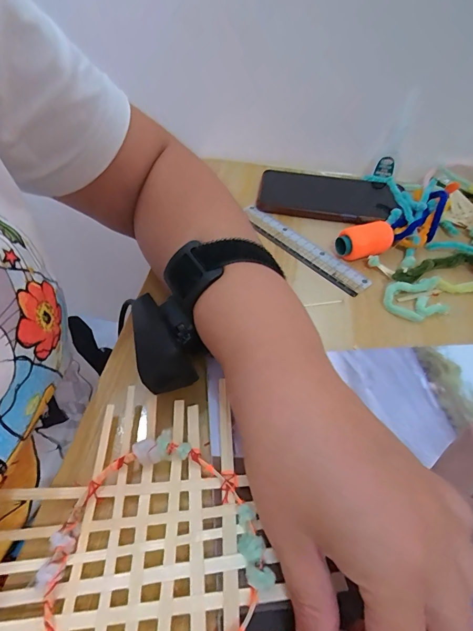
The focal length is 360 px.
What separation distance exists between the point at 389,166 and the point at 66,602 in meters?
0.471

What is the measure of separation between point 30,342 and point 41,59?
151 mm

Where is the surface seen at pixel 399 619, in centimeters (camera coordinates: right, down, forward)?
(5.6, 10.3, 12.1)

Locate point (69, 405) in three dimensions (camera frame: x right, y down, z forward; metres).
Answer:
(-0.130, 0.070, 0.277)

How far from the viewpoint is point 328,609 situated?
149mm

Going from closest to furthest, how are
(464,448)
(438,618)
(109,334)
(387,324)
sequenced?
(438,618) → (464,448) → (387,324) → (109,334)

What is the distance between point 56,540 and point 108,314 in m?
0.331

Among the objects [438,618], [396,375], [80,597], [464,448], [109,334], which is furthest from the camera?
[109,334]

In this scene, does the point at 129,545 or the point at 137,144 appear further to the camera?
the point at 137,144

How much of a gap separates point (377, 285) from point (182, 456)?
0.227m

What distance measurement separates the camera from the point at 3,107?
0.185m

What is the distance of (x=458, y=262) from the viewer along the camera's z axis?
1.117ft

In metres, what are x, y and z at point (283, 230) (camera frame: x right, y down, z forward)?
(0.049, -0.089, 0.371)

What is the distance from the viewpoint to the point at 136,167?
26.5 centimetres

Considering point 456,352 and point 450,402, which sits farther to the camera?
point 456,352

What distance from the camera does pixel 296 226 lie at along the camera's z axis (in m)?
0.381

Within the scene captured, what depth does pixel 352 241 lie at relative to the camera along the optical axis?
32.8 cm

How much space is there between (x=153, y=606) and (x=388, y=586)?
0.110 m

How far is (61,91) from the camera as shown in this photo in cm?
20.2

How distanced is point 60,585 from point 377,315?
274 millimetres

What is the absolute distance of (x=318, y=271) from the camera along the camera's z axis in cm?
33.4

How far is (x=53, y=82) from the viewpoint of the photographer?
0.197 m

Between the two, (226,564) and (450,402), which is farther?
(450,402)
